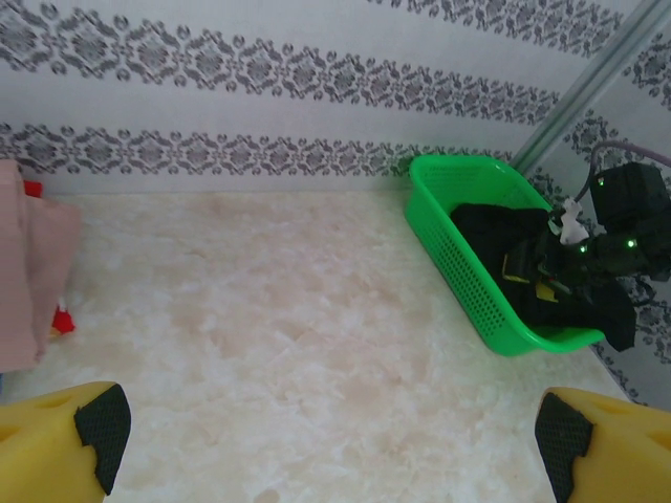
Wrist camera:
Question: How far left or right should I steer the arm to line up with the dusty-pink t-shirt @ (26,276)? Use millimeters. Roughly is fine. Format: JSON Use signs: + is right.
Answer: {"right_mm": -266}

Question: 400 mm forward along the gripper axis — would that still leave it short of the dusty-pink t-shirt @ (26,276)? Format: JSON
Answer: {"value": false}

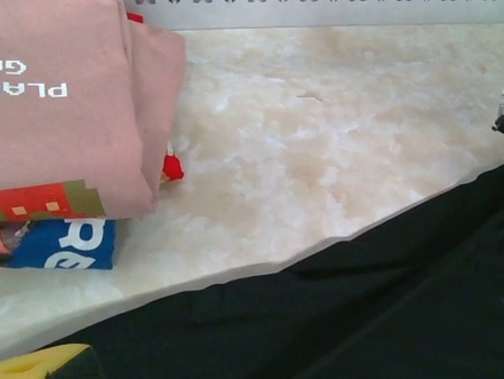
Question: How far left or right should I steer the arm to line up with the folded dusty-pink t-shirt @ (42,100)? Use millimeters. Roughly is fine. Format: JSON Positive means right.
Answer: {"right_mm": -200}

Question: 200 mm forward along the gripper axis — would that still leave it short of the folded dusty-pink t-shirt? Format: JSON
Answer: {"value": true}

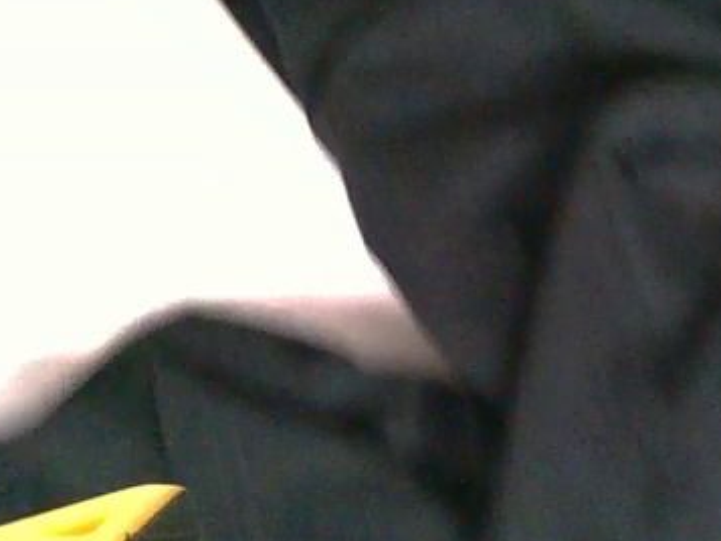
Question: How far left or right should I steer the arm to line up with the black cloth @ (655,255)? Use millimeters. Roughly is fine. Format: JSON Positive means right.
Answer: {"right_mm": 53}

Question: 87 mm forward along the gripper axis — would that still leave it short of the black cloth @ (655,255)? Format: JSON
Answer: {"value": true}

